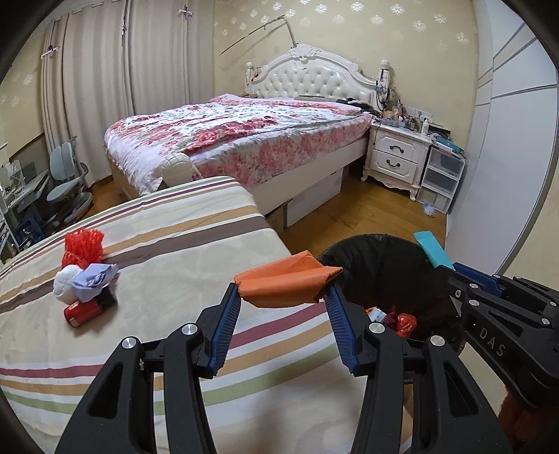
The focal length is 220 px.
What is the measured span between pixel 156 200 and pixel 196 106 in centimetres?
202.7

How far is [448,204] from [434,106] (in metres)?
0.925

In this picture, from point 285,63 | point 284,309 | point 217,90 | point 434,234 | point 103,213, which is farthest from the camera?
point 217,90

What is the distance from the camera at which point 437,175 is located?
137.2cm

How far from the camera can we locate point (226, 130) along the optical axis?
703 millimetres

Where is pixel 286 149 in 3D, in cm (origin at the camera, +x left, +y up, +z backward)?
(-1.8, 36.8, -87.6)

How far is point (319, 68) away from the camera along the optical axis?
1.752 meters

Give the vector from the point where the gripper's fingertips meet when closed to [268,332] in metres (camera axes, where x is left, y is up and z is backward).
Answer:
(0.011, -0.046, -0.033)

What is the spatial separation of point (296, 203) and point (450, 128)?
166.0 cm

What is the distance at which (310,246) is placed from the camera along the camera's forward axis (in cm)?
116.1

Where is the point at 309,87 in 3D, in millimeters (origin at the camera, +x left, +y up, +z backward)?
(-298, 1611, -1933)

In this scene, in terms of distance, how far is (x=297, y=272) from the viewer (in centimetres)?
11.6

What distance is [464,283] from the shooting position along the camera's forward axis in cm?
10.5

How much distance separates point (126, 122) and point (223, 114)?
3.269 ft

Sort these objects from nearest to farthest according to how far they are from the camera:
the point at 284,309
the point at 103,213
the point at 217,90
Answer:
the point at 284,309 → the point at 103,213 → the point at 217,90

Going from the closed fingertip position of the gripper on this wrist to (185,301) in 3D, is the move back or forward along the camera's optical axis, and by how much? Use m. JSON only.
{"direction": "forward", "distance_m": 0.050}

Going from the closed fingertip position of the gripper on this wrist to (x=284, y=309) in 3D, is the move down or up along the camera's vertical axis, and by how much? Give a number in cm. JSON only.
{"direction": "down", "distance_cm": 3.1}

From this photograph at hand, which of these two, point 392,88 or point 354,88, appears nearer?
point 392,88

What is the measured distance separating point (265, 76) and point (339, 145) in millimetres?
1819

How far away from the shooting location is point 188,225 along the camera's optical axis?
274 millimetres

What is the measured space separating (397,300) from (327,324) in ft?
0.889

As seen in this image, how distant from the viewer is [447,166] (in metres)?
1.283

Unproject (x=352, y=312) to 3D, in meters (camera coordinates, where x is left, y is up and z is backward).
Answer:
(-0.030, -0.034, -0.086)

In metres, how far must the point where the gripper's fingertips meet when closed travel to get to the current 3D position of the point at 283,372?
0.068

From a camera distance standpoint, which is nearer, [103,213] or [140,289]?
[140,289]

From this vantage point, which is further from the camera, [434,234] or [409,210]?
[409,210]

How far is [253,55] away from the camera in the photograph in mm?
2155
